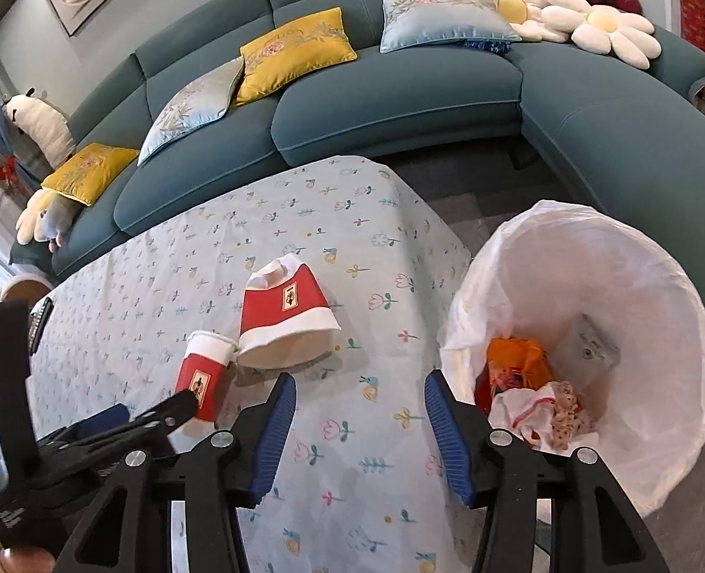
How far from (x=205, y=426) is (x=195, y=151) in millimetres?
861

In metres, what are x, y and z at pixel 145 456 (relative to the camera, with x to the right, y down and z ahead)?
(-0.060, 0.047, 0.063)

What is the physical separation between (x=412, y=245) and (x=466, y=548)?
1.002ft

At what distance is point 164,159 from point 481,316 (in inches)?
41.83

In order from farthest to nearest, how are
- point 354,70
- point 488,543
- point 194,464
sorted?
1. point 354,70
2. point 194,464
3. point 488,543

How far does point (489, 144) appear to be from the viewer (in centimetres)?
98.0

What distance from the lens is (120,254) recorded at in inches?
18.86

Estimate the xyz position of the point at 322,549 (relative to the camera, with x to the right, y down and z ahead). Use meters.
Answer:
(-0.022, 0.181, 0.154)

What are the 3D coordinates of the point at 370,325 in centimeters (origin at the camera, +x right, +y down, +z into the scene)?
(1.4, 3.1, 24.3)

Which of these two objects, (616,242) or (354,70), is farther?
(354,70)

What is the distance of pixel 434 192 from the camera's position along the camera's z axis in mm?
935

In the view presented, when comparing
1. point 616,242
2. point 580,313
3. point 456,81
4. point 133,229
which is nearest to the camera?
point 616,242

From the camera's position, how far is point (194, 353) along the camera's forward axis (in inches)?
8.65

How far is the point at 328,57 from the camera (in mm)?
742

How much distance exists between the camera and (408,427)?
191mm

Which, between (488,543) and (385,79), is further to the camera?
(385,79)

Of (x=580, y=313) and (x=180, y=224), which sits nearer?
(x=580, y=313)

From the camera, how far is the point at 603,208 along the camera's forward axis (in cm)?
39.3

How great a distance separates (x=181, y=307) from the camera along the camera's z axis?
33.0 cm

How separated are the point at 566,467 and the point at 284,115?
882mm

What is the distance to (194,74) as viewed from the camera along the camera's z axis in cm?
98.1

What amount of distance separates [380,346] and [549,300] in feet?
0.697

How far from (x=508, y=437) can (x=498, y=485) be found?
0.057 feet
